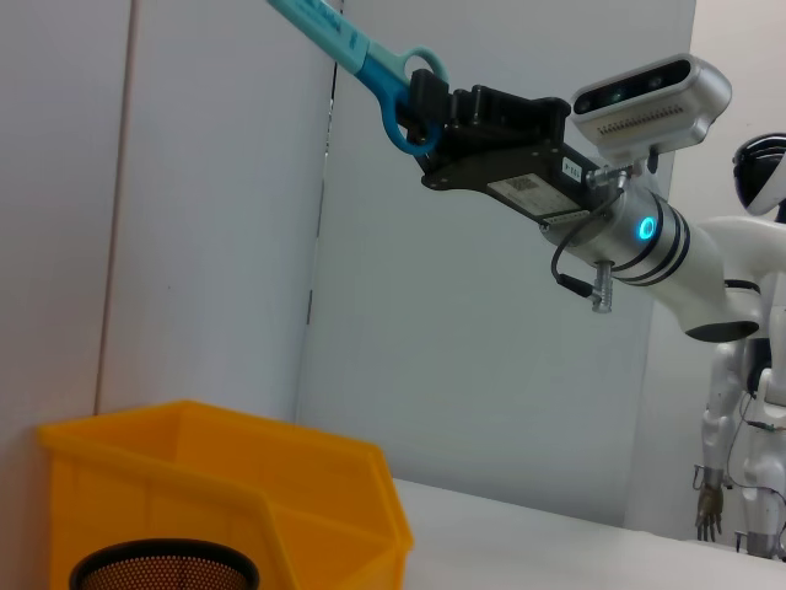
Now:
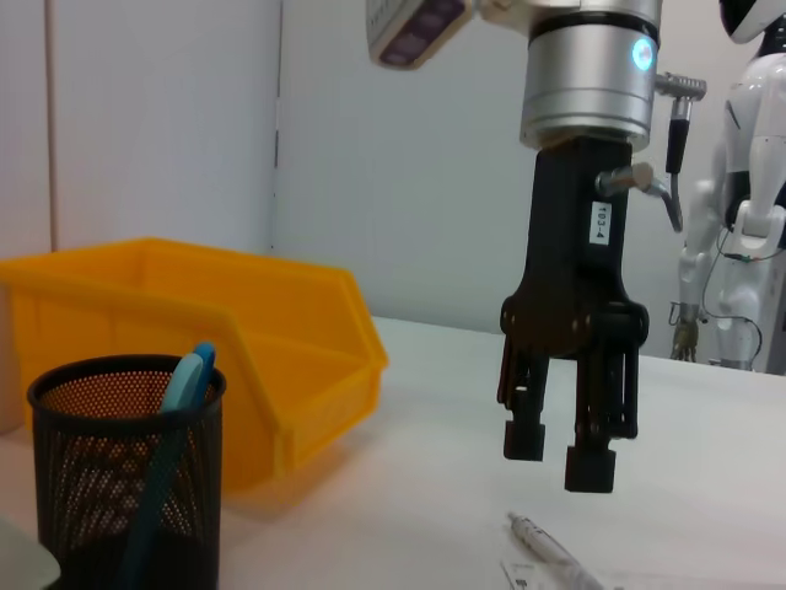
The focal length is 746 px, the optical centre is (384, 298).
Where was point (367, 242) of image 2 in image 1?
[392, 403]
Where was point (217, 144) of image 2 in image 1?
[256, 306]
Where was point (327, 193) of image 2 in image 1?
[355, 353]
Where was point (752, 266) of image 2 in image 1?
[776, 435]
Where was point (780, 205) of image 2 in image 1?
out of view
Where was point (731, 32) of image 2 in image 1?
[747, 204]
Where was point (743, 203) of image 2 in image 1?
[765, 370]
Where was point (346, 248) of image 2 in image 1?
[371, 408]
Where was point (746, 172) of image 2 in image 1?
[766, 340]
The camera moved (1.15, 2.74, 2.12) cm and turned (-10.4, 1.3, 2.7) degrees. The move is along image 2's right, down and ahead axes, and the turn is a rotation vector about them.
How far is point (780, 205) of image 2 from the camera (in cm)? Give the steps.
Same point in image 1: out of view, so can't triangulate
Estimated depth ~ 172.3 cm
